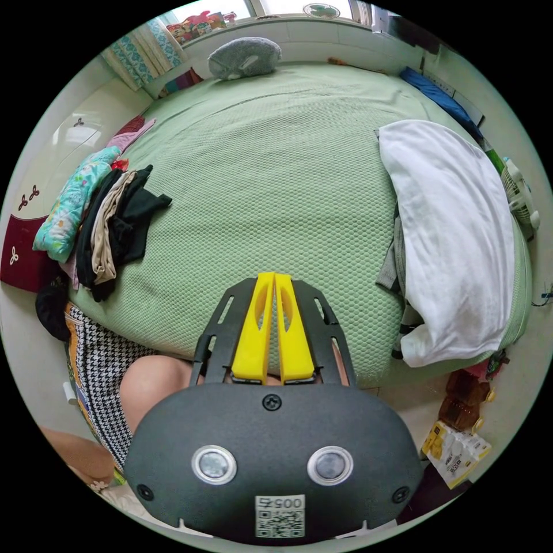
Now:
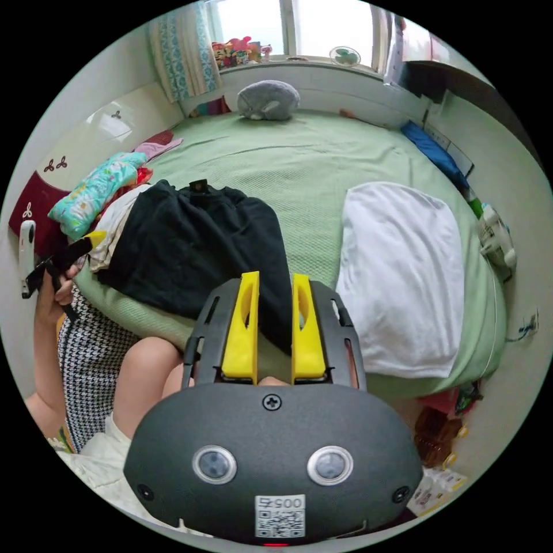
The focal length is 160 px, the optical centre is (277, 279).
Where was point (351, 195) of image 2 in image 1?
[386, 134]
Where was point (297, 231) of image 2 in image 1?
[326, 184]
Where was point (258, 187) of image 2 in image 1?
[258, 138]
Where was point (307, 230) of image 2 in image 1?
[339, 180]
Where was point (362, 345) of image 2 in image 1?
[443, 338]
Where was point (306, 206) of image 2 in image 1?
[329, 151]
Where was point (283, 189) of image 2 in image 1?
[291, 135]
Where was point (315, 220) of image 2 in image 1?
[346, 167]
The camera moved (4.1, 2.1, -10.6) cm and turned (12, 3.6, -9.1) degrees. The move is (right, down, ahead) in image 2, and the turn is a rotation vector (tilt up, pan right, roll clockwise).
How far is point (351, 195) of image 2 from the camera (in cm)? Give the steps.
Same point in image 1: (386, 134)
Lens distortion: too large to triangulate
Estimated depth ≈ 34.9 cm
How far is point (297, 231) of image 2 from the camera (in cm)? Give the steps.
Same point in image 1: (326, 184)
Lens distortion: too large to triangulate
Estimated depth ≈ 38.0 cm
